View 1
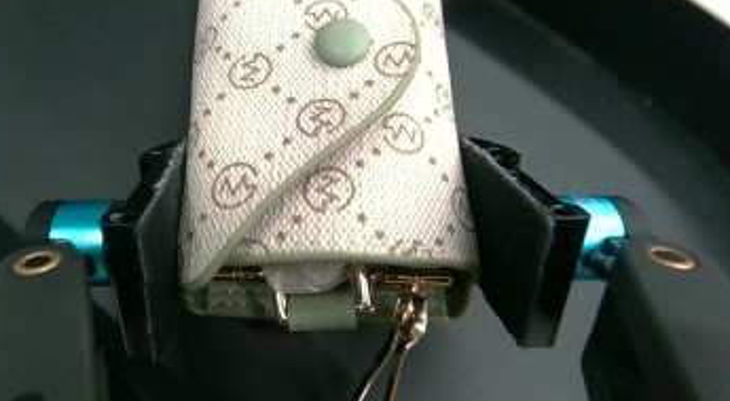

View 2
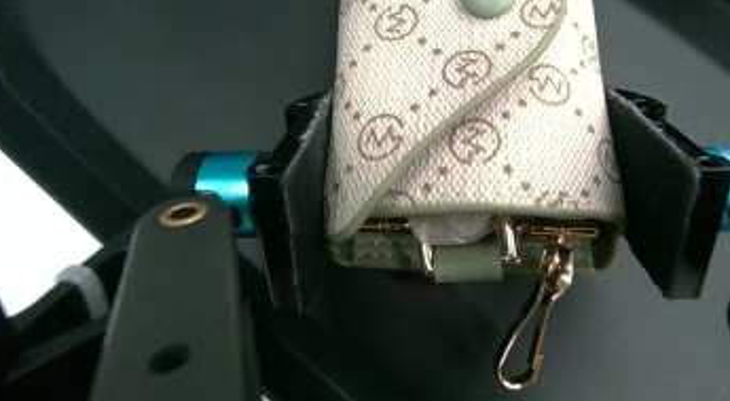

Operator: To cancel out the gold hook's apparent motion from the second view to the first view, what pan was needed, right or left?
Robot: Left.
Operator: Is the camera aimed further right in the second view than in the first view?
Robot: No.
